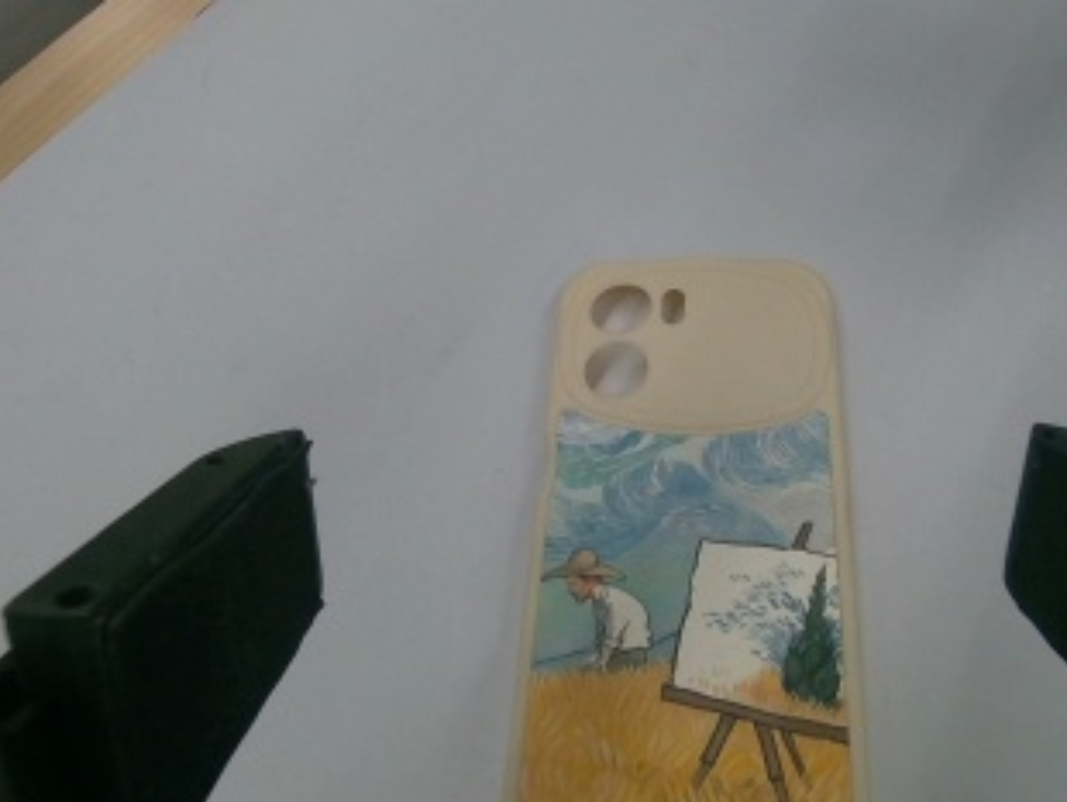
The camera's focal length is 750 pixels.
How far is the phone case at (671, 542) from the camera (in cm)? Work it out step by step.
Physical size ≈ 7.9 cm
Endpoints: (538, 542), (848, 542)
Size in the image = 848 - 538 = 310 px
Distance = focal length · physical size / size in the image = 750 · 7.9 / 310 = 19.1 cm
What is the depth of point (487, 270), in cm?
25.0
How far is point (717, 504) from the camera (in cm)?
19.7
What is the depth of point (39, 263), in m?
0.280
